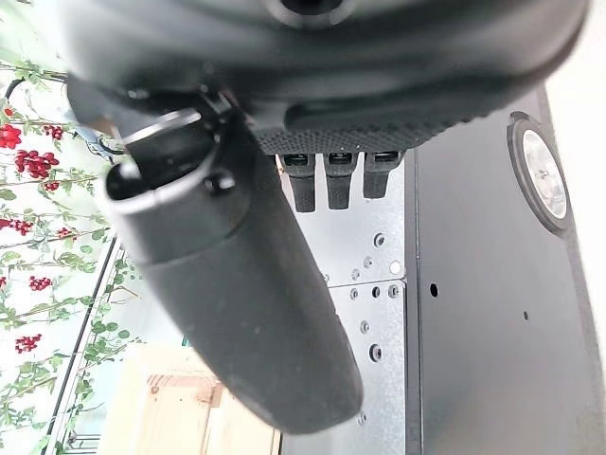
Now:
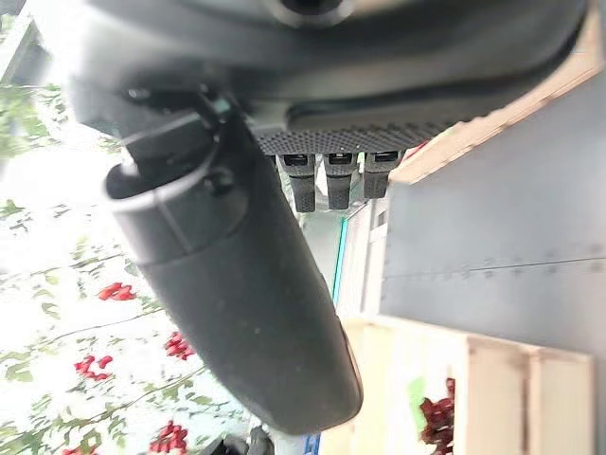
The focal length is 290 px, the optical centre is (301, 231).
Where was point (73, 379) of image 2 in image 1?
out of view
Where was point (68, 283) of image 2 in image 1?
out of view
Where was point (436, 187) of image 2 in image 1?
hidden
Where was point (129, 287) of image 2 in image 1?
out of view
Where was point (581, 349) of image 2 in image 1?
hidden
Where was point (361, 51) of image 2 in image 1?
on the gripper
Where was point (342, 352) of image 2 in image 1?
on the gripper
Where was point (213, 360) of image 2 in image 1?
on the gripper
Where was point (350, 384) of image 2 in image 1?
on the gripper
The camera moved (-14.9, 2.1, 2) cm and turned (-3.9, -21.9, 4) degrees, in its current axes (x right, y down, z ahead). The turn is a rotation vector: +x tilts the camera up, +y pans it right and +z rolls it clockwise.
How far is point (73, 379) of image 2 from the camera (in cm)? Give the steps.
Same point in image 1: out of view, so can't triangulate
Depth by eye ≈ 94.8 cm
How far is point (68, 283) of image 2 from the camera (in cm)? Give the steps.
Same point in image 1: out of view, so can't triangulate
Depth by eye ≈ 104.8 cm
